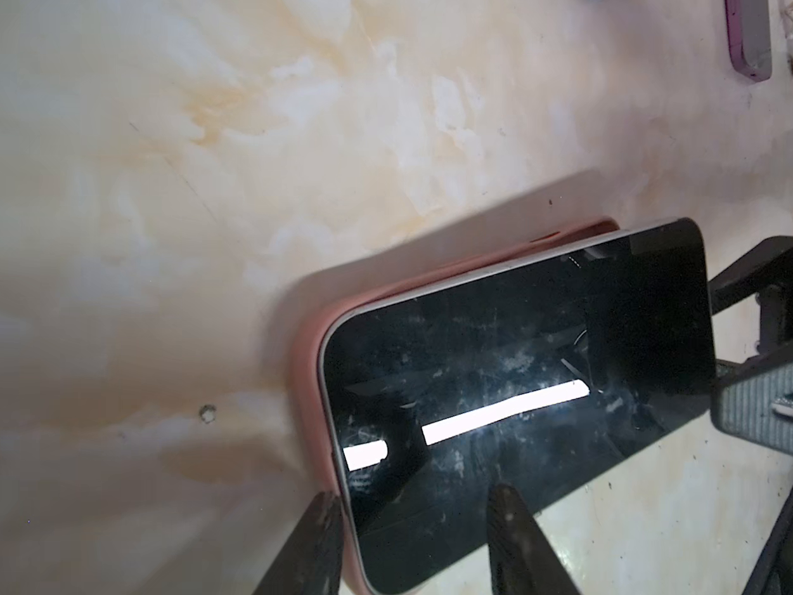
Query: How many cm is the phone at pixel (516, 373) from the camera along each axis? The axes are x right, y down, z forward; give signed x, y, z.
Result: (3.0, 2.7, 12.3)
